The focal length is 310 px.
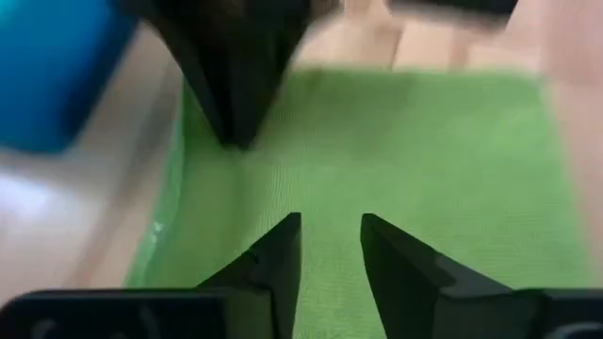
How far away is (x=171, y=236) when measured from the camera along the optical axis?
16.2cm

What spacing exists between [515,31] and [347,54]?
116 millimetres

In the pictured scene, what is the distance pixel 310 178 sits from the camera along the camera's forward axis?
171 millimetres

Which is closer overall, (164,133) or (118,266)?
(118,266)

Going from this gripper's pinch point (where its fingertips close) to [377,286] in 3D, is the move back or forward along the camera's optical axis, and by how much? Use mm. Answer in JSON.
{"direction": "back", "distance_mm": 22}

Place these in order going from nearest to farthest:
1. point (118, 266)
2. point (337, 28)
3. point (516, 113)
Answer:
point (118, 266) < point (516, 113) < point (337, 28)

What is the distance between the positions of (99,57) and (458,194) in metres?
0.229

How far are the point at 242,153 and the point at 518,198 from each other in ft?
0.506

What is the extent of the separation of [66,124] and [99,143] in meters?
0.019

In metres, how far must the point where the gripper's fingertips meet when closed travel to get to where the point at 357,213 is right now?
0.056

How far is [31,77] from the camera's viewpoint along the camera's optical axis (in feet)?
0.498

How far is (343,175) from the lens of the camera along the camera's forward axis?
0.171 meters

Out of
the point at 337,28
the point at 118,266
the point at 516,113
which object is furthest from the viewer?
the point at 337,28

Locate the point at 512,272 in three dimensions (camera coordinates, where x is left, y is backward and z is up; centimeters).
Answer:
(-10.2, -14.9, -4.9)

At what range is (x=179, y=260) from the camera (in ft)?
0.516

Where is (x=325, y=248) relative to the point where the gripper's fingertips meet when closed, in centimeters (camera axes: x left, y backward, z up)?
(-0.1, -4.7, -2.0)

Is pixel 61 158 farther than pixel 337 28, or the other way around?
pixel 337 28

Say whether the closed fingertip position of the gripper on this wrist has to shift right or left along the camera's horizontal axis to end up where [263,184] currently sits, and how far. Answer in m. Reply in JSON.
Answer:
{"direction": "left", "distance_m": 0.033}

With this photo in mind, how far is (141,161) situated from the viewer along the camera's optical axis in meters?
0.179

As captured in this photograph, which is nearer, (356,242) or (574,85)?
(356,242)

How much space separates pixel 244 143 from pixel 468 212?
12.2cm

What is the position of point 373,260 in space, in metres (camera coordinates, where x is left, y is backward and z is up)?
(-0.021, -0.090, -0.026)

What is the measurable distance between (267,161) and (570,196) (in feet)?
0.543

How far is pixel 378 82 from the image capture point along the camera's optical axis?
0.634 feet

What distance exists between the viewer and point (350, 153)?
6.92 inches

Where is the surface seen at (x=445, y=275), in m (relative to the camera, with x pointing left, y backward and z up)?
(-0.029, -0.062, -0.021)

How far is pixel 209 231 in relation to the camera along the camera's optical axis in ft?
0.533
